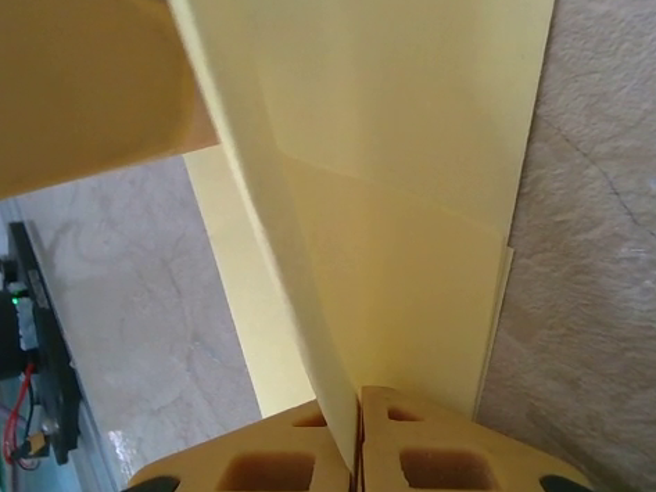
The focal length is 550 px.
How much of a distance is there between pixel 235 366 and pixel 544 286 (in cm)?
10.2

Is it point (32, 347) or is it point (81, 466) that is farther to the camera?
point (32, 347)

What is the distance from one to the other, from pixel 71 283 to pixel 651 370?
319 mm

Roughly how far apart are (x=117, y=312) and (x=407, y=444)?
0.201m

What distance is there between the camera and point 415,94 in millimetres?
84

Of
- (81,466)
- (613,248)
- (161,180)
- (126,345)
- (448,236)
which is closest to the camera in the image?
(613,248)

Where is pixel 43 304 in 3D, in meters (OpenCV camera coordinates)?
(-0.195, 0.040, 0.388)

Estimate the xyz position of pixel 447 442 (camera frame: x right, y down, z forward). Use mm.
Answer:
(16, 26, 73)

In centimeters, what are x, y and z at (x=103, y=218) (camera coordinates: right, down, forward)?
(-10.0, -1.3, 24.9)

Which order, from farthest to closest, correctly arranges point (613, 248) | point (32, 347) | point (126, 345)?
point (32, 347) > point (126, 345) > point (613, 248)

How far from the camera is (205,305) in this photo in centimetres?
16.5

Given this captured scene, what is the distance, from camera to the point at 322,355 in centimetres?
8.1

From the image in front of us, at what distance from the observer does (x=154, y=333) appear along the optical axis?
20.7 centimetres

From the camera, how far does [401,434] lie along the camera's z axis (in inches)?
2.96

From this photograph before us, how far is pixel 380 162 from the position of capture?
0.091m

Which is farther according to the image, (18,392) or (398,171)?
(18,392)

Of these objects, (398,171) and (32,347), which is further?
(32,347)

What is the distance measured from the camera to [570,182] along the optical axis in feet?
0.217

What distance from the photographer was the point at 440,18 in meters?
0.079

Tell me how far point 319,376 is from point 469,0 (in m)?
0.057

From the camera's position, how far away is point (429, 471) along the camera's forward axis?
0.242ft

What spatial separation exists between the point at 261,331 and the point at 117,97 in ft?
0.288
